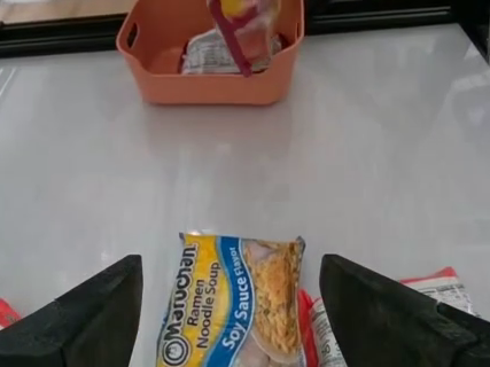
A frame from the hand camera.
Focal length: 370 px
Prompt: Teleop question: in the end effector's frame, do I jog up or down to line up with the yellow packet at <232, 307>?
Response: Down

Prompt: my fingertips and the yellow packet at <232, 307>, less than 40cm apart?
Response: Yes

